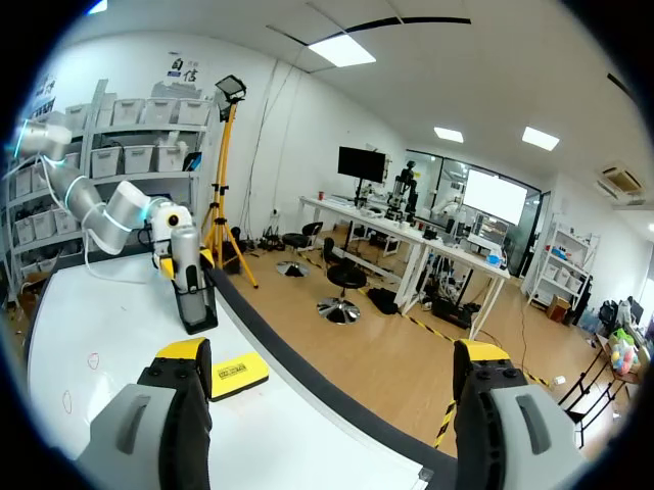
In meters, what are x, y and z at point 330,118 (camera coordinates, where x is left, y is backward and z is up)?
(0.029, -3.126, 2.188)

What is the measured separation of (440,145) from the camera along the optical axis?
458.7 centimetres

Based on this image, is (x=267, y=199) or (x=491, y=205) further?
(x=267, y=199)

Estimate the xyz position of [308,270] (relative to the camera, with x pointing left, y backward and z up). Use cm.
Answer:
(27.6, -243.9, -22.9)

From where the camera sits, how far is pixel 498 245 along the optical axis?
5.126ft

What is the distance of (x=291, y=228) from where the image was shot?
11.032ft

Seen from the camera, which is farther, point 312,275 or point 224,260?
point 312,275

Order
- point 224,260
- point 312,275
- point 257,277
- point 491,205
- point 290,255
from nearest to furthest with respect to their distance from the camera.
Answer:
point 491,205 → point 224,260 → point 257,277 → point 312,275 → point 290,255

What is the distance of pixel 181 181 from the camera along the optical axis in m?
1.836

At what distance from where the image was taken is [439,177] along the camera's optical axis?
5.015m

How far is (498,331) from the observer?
1.754 m

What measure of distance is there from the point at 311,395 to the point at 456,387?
0.281 metres

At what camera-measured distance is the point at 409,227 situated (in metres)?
2.093

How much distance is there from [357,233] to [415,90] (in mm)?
2711

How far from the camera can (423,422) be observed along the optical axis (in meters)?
0.856

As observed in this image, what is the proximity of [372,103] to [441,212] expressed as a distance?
97.71 inches

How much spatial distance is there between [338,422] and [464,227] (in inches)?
111.21

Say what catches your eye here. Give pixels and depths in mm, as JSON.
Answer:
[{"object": "probe", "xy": [183, 251], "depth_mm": 275}]
